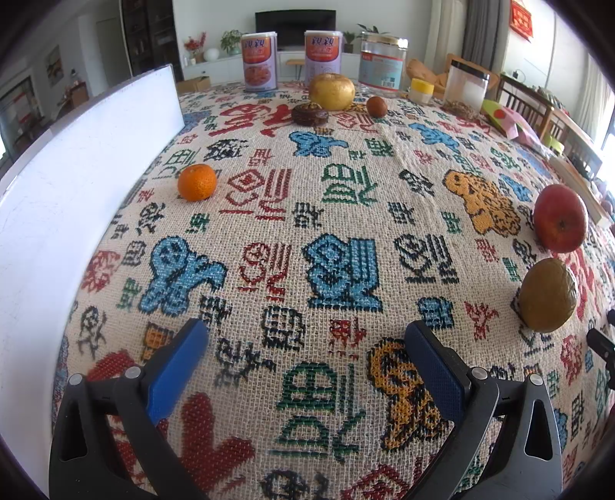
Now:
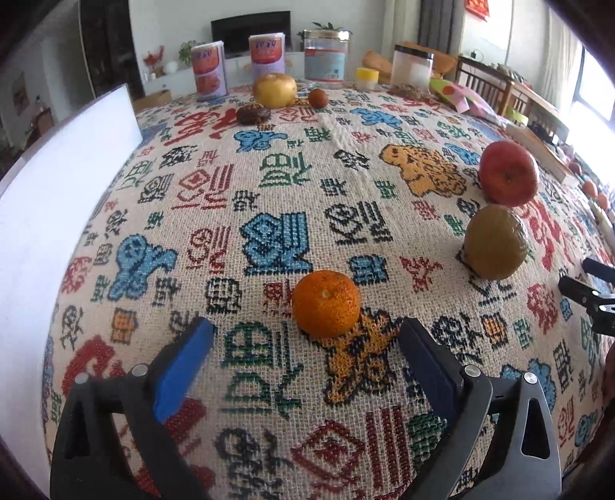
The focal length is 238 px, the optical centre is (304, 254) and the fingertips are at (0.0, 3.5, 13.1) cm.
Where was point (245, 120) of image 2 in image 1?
[300, 120]
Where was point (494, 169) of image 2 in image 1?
[551, 214]
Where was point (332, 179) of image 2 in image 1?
[399, 203]
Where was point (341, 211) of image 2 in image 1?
[410, 243]
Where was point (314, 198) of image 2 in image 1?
[382, 223]
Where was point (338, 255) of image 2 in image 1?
[408, 294]
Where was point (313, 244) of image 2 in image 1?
[382, 279]
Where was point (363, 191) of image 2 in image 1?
[431, 222]
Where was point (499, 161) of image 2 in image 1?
[556, 207]
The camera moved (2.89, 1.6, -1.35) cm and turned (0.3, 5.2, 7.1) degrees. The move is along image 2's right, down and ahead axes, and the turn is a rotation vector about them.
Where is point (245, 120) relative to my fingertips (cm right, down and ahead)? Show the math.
In image 1: (300, 120)
Lens distortion: too large to triangulate
Depth ≈ 25.7 cm
Right of the camera ≈ -7.4 cm
Down from the camera ≈ -16.7 cm
From the fingertips = (right, down, depth) - fingertips = (-7.4, -16.7, 25.7) - (0.0, 3.5, 13.1) = (-7.4, -20.2, 12.6) cm
Between the fingers? no
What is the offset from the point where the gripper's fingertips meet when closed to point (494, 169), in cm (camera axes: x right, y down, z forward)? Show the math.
In image 1: (551, 214)
Lens distortion: too large to triangulate
Depth ≈ 15.4 cm
Right of the camera ≈ 17.3 cm
Down from the camera ≈ -7.8 cm
From the fingertips = (right, down, depth) - fingertips = (17.3, -7.8, 15.4) - (0.0, 3.5, 13.1) = (17.3, -11.3, 2.3) cm
Between the fingers? no
